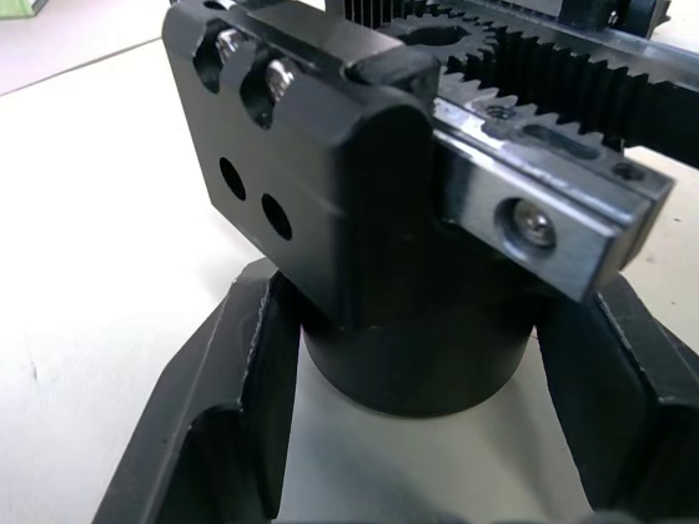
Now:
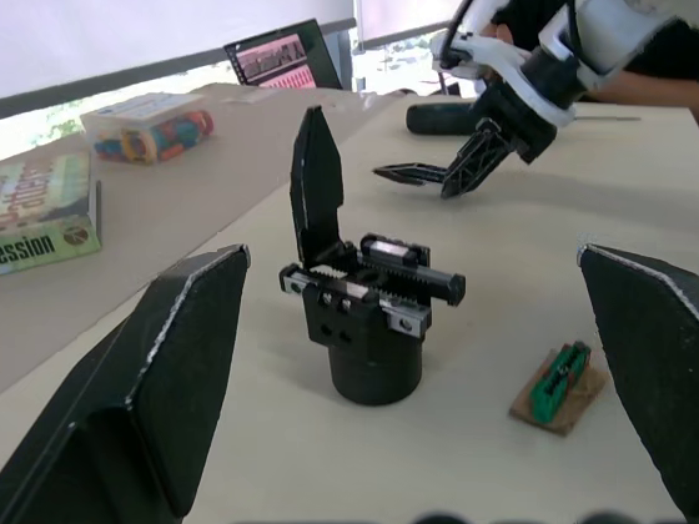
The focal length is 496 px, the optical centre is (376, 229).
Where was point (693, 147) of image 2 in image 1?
out of view
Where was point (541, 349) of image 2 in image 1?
out of view
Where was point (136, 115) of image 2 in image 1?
out of view
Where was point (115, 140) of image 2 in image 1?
out of view
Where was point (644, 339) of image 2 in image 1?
on the gripper
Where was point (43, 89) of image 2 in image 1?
out of view
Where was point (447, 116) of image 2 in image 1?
out of view
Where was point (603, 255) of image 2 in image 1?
on the gripper
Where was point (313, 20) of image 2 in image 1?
out of view
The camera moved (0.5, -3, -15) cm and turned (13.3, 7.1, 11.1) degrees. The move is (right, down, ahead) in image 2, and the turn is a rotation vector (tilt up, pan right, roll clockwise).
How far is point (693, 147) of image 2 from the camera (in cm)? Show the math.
In image 1: out of view, so can't triangulate
Depth ≈ 47.6 cm
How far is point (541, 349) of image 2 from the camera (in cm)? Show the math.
In image 1: out of view, so can't triangulate
Depth ≈ 26.4 cm
